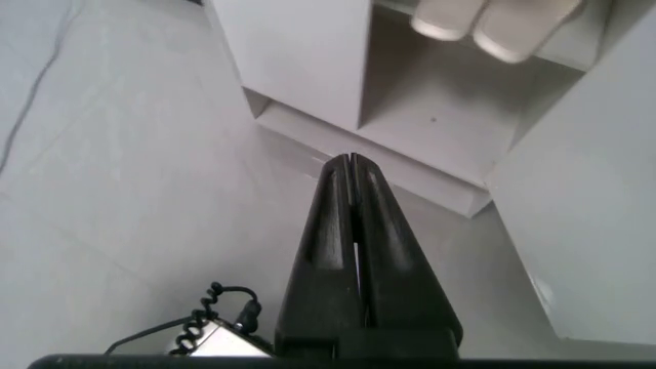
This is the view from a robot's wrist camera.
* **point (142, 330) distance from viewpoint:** 646 mm.
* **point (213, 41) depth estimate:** 863 mm.
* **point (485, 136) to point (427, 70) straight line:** 166 mm.
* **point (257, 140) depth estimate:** 736 mm.
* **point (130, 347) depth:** 629 mm.
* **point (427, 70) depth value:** 625 mm.
